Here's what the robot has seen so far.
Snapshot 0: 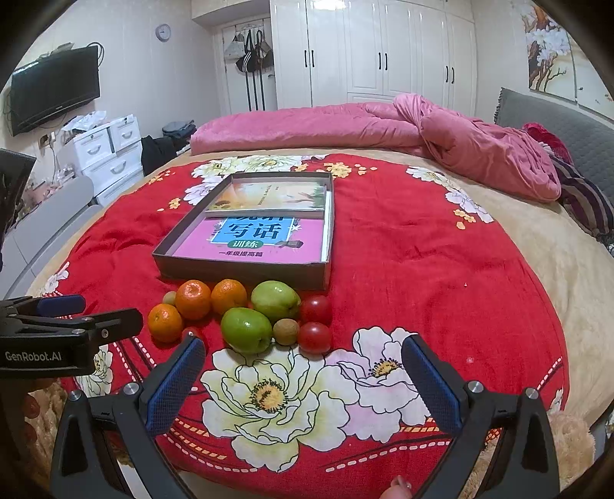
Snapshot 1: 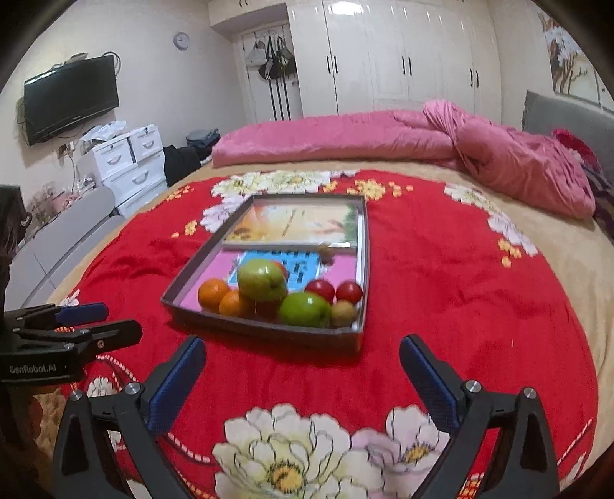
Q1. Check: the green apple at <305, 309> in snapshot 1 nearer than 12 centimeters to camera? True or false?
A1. false

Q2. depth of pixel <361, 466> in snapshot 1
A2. The depth is 12.3 centimeters.

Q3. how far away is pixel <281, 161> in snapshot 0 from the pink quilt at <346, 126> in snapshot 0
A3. That's roughly 33.5 centimeters.

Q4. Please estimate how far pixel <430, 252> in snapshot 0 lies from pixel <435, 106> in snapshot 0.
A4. Close to 75.4 centimeters.

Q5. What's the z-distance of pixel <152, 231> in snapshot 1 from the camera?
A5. Roughly 43.4 centimeters from the viewpoint.

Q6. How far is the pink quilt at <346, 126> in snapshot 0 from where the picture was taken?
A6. It's 72.7 centimeters away.

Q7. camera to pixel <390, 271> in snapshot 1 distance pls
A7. I'd estimate 28.0 centimeters.

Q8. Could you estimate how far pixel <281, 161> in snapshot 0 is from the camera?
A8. The depth is 59.0 centimeters.

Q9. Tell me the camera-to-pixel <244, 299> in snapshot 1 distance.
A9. Close to 22.3 centimeters.

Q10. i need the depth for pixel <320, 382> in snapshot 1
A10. Maybe 18.9 centimeters.

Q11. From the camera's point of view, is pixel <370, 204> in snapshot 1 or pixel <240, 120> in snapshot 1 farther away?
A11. That's pixel <240, 120> in snapshot 1.

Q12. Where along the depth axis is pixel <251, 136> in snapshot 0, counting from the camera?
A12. 76.7 centimeters from the camera.

